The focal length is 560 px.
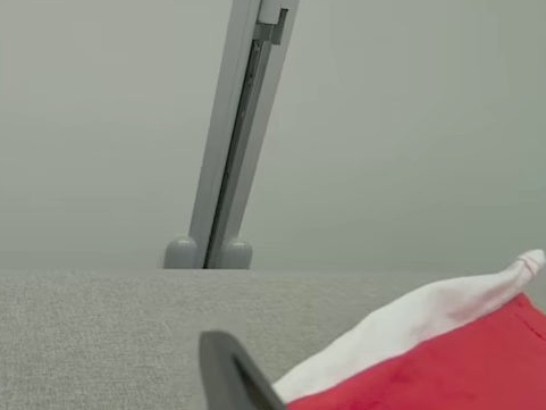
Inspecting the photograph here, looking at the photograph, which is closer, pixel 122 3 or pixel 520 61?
pixel 122 3

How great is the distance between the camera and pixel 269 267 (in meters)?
0.790

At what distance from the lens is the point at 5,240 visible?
625mm

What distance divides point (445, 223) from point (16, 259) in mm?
578

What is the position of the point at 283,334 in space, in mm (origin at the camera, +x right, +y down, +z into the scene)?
(6, 70, 314)

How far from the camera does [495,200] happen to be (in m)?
0.873

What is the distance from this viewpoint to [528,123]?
2.737 ft

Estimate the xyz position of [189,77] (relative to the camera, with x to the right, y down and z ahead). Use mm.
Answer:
(-93, -139, 645)

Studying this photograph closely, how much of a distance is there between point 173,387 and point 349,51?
0.536m

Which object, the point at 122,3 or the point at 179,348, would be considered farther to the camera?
the point at 122,3

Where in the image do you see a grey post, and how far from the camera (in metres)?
[243, 103], 0.700 metres

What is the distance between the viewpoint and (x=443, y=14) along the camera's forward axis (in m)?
0.727

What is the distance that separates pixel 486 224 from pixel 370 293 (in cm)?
53.7

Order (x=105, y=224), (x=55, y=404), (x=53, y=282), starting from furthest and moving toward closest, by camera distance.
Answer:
(x=105, y=224)
(x=53, y=282)
(x=55, y=404)

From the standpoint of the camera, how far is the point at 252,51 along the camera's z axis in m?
0.679

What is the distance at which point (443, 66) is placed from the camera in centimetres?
75.5

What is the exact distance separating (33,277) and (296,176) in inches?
17.96

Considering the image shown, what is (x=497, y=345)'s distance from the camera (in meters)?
0.307
